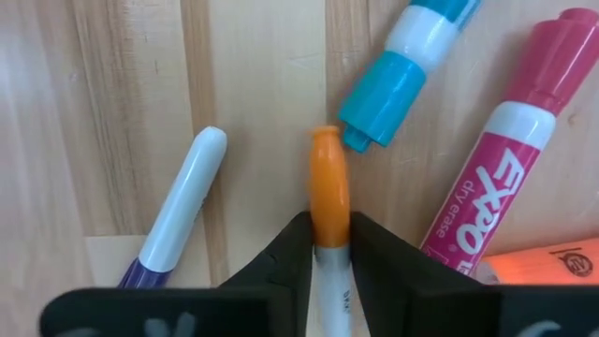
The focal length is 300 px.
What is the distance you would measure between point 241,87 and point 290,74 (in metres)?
0.014

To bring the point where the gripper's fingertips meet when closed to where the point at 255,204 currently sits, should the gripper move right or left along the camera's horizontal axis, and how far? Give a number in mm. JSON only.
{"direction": "left", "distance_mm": 24}

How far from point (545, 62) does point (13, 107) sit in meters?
0.141

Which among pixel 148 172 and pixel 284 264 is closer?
pixel 284 264

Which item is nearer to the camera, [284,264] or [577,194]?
[284,264]

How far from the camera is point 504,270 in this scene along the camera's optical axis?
94mm

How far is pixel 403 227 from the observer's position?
98mm

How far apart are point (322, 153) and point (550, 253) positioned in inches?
3.21

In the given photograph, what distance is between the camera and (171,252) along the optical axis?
0.090 m

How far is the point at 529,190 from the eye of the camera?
0.318 ft

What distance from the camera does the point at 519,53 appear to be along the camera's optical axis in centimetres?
8.6

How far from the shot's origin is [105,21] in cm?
7.9

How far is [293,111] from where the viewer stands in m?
0.087

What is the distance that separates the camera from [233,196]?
9.3cm

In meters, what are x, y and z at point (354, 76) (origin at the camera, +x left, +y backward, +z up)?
(-0.015, -0.085, 0.026)

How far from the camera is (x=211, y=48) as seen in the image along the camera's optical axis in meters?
0.082

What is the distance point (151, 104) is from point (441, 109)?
84 mm

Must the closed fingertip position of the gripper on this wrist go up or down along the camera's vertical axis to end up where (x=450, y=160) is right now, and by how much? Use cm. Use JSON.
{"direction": "up", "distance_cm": 2.1}

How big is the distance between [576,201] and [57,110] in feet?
0.531

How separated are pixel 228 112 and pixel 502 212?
0.080m

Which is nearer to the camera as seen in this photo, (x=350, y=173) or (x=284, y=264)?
(x=284, y=264)

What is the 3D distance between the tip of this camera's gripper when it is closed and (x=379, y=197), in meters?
0.022

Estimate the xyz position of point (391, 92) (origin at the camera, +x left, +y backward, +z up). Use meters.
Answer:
(-0.021, -0.070, 0.018)

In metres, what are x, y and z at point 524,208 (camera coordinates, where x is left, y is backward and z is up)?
(-0.073, -0.099, -0.012)

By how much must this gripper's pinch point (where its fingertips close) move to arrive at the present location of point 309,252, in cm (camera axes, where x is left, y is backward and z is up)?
(0.8, 2.6, -0.4)
